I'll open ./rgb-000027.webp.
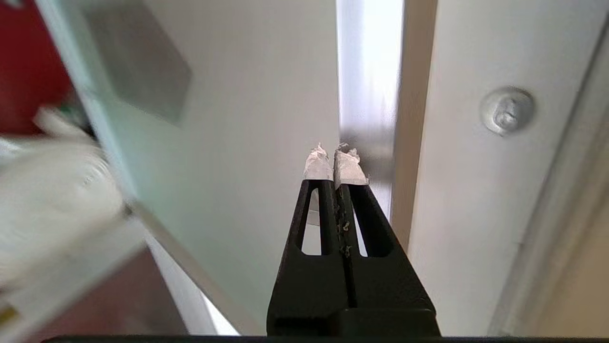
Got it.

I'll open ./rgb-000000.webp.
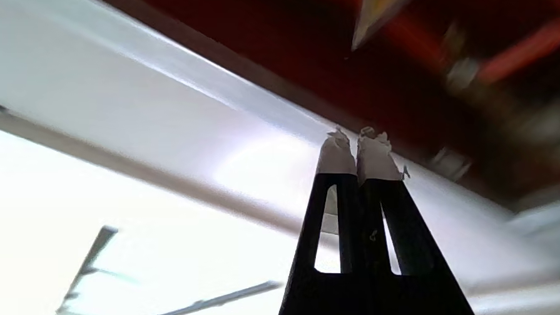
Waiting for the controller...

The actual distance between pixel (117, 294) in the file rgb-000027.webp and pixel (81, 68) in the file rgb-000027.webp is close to 17.5 in.
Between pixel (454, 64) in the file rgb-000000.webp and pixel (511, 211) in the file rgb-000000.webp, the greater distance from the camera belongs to pixel (511, 211) in the file rgb-000000.webp.
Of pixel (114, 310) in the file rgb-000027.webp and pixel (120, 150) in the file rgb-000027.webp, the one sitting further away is pixel (114, 310) in the file rgb-000027.webp.
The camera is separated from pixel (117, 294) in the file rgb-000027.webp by 24.9 in.
